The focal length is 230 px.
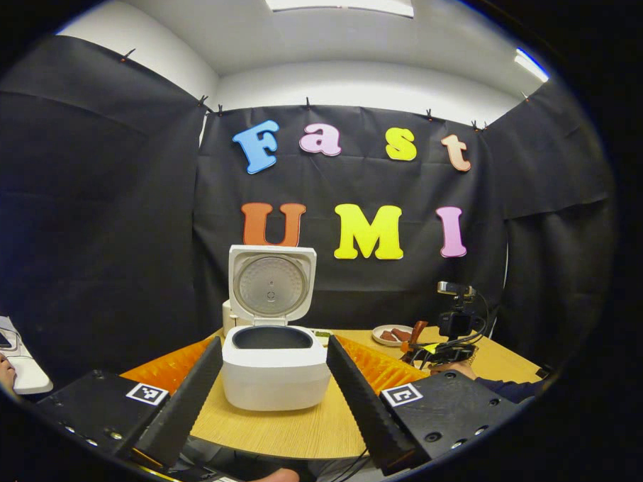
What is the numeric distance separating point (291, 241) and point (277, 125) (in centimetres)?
73.2

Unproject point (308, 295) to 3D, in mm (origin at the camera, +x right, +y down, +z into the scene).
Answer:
(-32, 171, 601)

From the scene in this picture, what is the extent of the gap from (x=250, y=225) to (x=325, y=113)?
0.844m

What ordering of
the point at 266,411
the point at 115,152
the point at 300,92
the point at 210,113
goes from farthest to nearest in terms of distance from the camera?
the point at 300,92 → the point at 210,113 → the point at 115,152 → the point at 266,411

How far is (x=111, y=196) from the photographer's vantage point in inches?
21.18

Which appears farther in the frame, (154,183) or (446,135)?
(446,135)

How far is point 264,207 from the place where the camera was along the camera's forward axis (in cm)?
106.3

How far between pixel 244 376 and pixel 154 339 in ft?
2.415

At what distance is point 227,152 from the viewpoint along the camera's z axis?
1.053m

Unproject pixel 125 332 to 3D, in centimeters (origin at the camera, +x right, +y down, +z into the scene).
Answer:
(-74.5, 41.7, 55.8)

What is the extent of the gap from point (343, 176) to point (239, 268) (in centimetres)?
79.9

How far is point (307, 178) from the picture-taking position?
3.591 feet

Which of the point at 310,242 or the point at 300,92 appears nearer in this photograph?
the point at 310,242

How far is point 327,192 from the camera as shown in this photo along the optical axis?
110.2 cm

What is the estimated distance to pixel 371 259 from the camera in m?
1.080

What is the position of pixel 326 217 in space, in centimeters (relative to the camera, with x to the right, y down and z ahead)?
(2.6, -13.0, 109.3)

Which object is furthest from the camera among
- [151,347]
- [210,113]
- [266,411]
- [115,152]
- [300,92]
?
[300,92]

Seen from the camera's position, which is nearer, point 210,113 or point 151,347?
point 151,347

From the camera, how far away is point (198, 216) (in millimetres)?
995

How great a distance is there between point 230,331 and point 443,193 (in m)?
1.222

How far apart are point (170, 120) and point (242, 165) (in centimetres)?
47.7

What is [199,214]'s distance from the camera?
997 millimetres

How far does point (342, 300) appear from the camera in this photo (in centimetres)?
104.6
